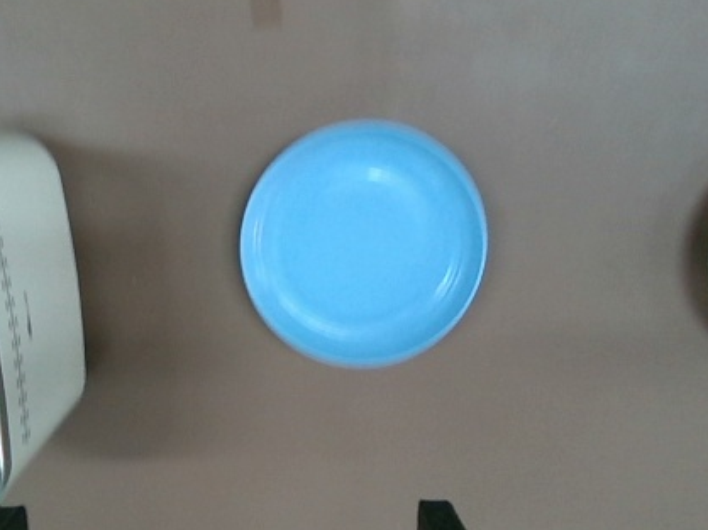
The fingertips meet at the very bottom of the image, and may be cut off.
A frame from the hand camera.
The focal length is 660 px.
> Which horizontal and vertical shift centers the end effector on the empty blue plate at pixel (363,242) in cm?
8.7 cm to the right; 5.1 cm up
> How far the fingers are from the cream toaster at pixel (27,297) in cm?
About 32.7 cm
